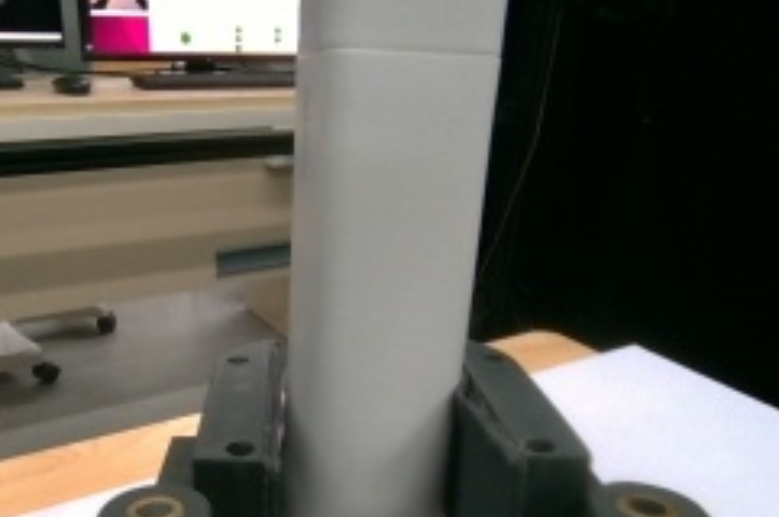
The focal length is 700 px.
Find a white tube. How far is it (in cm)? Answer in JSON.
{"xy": [399, 53], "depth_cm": 7.7}
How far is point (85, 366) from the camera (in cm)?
187.3
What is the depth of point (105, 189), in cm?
139.4
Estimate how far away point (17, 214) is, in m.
1.334
